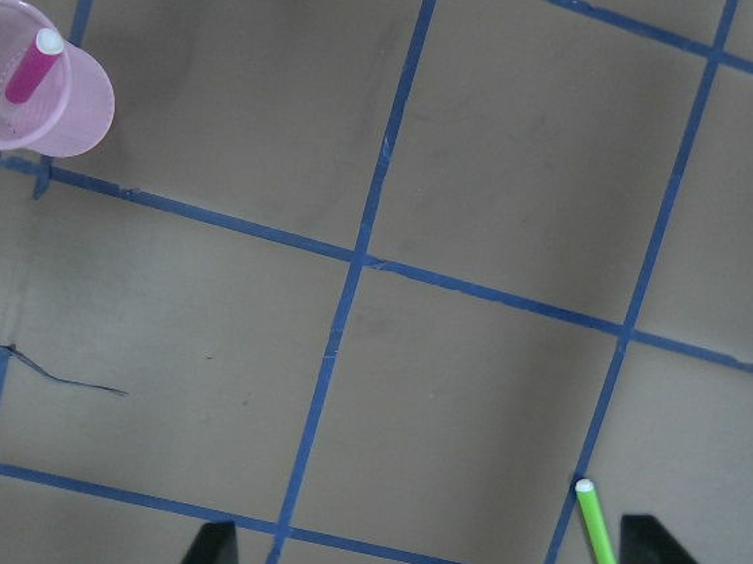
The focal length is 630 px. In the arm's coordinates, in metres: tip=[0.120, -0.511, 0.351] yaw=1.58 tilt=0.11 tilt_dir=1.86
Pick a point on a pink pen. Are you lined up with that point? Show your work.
Pink pen: pixel (46, 46)
Going straight down, the gripper lands at: (349, 342)
Offset right in the image: about -0.174 m
Offset up in the image: about 0.193 m
Image right, in the arm's axes = (cos(yaw), sin(yaw)) = (cos(1.58), sin(1.58)) = (-0.009, 1.000)
Image up, in the arm's axes = (-sin(yaw), cos(yaw)) = (-1.000, -0.009)
Move = offset right * image right + offset up * image up = -0.174 * (-0.009, 1.000) + 0.193 * (-1.000, -0.009) = (-0.191, -0.176) m
Goal = tip + move = (0.120, -0.511) + (-0.191, -0.176) = (-0.071, -0.687) m
Length of the move = sqrt((-0.191)^2 + (-0.176)^2) = 0.260 m
Lined up (within 0.02 m)? 0.260 >= 0.02, so no
